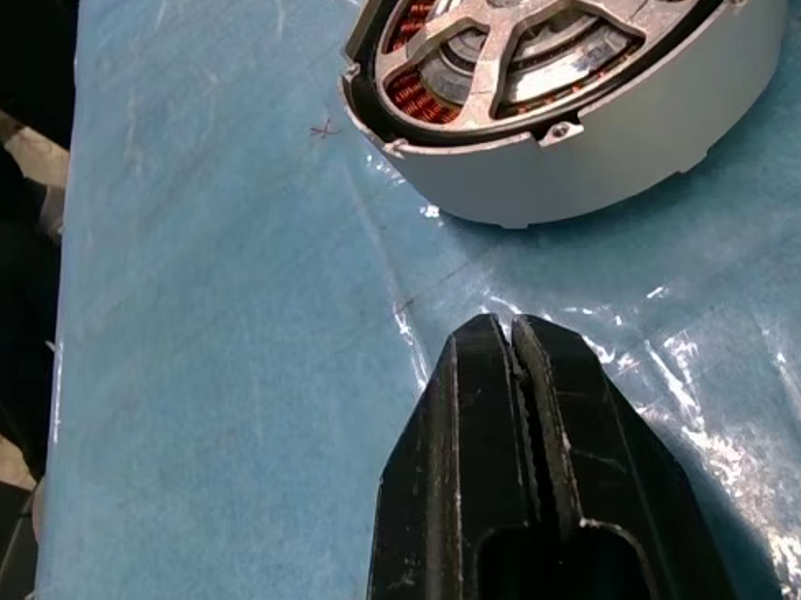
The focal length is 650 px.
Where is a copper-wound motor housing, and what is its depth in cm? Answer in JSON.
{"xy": [564, 36], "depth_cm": 12.3}
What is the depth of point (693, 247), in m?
0.12
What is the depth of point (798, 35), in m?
0.13
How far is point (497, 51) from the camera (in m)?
0.13
